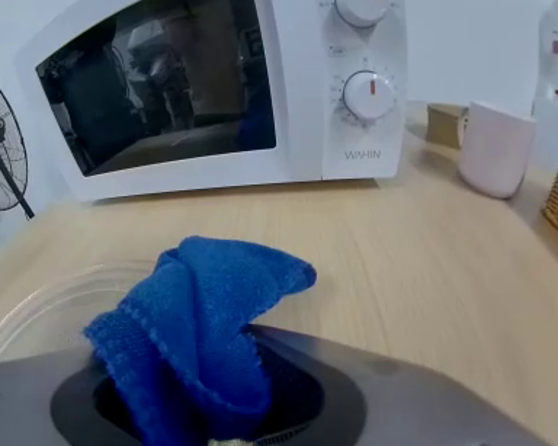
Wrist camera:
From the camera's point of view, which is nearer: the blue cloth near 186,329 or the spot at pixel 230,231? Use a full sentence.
Of the spot at pixel 230,231 and the blue cloth near 186,329, the one nearer the lens is the blue cloth near 186,329.
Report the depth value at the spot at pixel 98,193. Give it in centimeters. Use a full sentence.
The distance from the camera to the spot at pixel 98,193 is 24.7cm.
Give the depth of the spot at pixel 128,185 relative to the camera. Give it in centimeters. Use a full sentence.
The estimated depth of the spot at pixel 128,185 from the camera is 24.1cm.
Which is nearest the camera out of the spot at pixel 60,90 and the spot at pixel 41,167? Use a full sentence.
Of the spot at pixel 60,90 and the spot at pixel 41,167, the shallower in depth is the spot at pixel 60,90.
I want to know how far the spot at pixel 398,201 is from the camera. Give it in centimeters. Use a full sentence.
The camera is separated from the spot at pixel 398,201 by 23.0cm.
